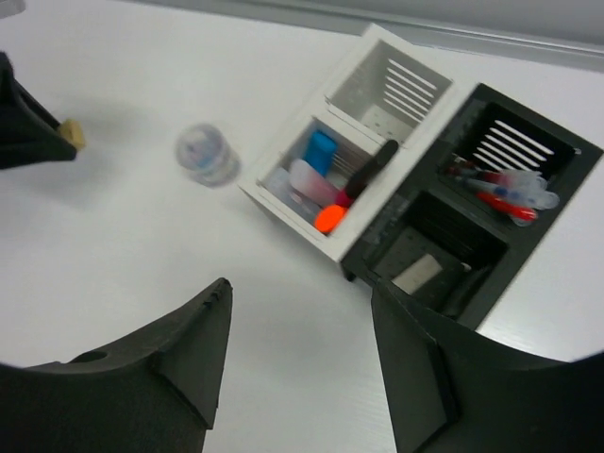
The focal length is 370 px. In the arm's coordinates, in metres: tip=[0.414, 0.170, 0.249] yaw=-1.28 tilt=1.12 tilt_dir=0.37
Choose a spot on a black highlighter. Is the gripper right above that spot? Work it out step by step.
Black highlighter: at (354, 189)
Going straight down, the gripper lands at: (342, 315)
Gap right in the picture ≈ 0.021 m
Gap up in the picture ≈ 0.093 m
Picture right, in the arm's axes = (cos(yaw), sin(yaw)) = (cos(-1.28), sin(-1.28)) = (0.287, -0.958)
Picture up, in the arm's axes = (-sin(yaw), cos(yaw)) = (0.958, 0.287)
Move = gap right × picture right + gap up × picture up = 0.021 × (0.287, -0.958) + 0.093 × (0.958, 0.287) = (0.095, 0.007) m
Goal = tip + move = (0.414, 0.170) + (0.095, 0.007) = (0.509, 0.177) m
Distance to move = √(0.095² + 0.007²) = 0.095 m
Lined up (within 0.02 m)? 0.095 ≥ 0.02, so no
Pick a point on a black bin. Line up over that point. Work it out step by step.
Black bin: at (524, 255)
Going straight down, the gripper lands at: (342, 315)
Gap right in the picture ≈ 0.138 m
Gap up in the picture ≈ 0.034 m
Picture right, in the arm's axes = (cos(yaw), sin(yaw)) = (cos(-1.28), sin(-1.28)) = (0.287, -0.958)
Picture up, in the arm's axes = (-sin(yaw), cos(yaw)) = (0.958, 0.287)
Move = gap right × picture right + gap up × picture up = 0.138 × (0.287, -0.958) + 0.034 × (0.958, 0.287) = (0.072, -0.122) m
Goal = tip + move = (0.414, 0.170) + (0.072, -0.122) = (0.486, 0.048) m
Distance to move = √(0.072² + (-0.122)²) = 0.142 m
Lined up to begin with (within 0.02 m)? 0.142 ≥ 0.02, so no
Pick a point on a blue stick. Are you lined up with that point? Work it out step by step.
Blue stick: at (322, 151)
Going straight down, the gripper lands at: (342, 315)
Gap right in the picture ≈ -0.006 m
Gap up in the picture ≈ 0.133 m
Picture right, in the arm's axes = (cos(yaw), sin(yaw)) = (cos(-1.28), sin(-1.28)) = (0.287, -0.958)
Picture up, in the arm's axes = (-sin(yaw), cos(yaw)) = (0.958, 0.287)
Move = gap right × picture right + gap up × picture up = -0.006 × (0.287, -0.958) + 0.133 × (0.958, 0.287) = (0.126, 0.044) m
Goal = tip + move = (0.414, 0.170) + (0.126, 0.044) = (0.540, 0.214) m
Distance to move = √(0.126² + 0.044²) = 0.133 m
Lined up (within 0.02 m)? 0.133 ≥ 0.02, so no
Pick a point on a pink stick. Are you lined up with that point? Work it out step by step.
Pink stick: at (311, 179)
Going straight down, the gripper lands at: (342, 315)
Gap right in the picture ≈ -0.014 m
Gap up in the picture ≈ 0.103 m
Picture right, in the arm's axes = (cos(yaw), sin(yaw)) = (cos(-1.28), sin(-1.28)) = (0.287, -0.958)
Picture up, in the arm's axes = (-sin(yaw), cos(yaw)) = (0.958, 0.287)
Move = gap right × picture right + gap up × picture up = -0.014 × (0.287, -0.958) + 0.103 × (0.958, 0.287) = (0.095, 0.043) m
Goal = tip + move = (0.414, 0.170) + (0.095, 0.043) = (0.509, 0.213) m
Distance to move = √(0.095² + 0.043²) = 0.104 m
Lined up (within 0.02 m)? 0.104 ≥ 0.02, so no
